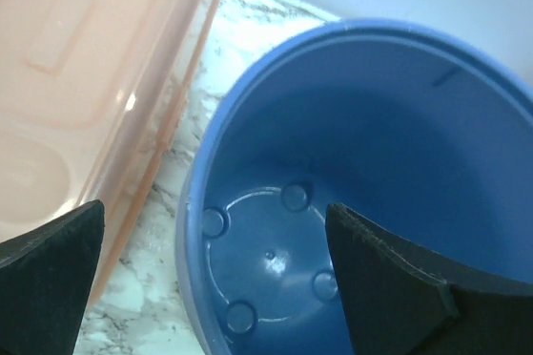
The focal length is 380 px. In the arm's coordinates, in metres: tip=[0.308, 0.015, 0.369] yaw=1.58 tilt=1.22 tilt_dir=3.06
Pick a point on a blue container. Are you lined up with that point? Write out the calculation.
Blue container: at (387, 119)
Where the gripper would land if lowered vertically: (203, 222)
Offset right in the picture ≈ 0.162 m
Offset up in the picture ≈ 0.102 m
Picture right, in the arm's axes = (cos(yaw), sin(yaw)) = (cos(1.58), sin(1.58)) = (-0.009, 1.000)
Picture up, in the arm's axes = (-sin(yaw), cos(yaw)) = (-1.000, -0.009)
Move = offset right × picture right + offset up × picture up = 0.162 × (-0.009, 1.000) + 0.102 × (-1.000, -0.009) = (-0.103, 0.161) m
Target = tip + move = (0.308, 0.015) + (-0.103, 0.161) = (0.205, 0.176) m
Distance to move = √((-0.103)² + 0.161²) = 0.191 m
Lined up (within 0.02 m)? 0.191 ≥ 0.02, so no
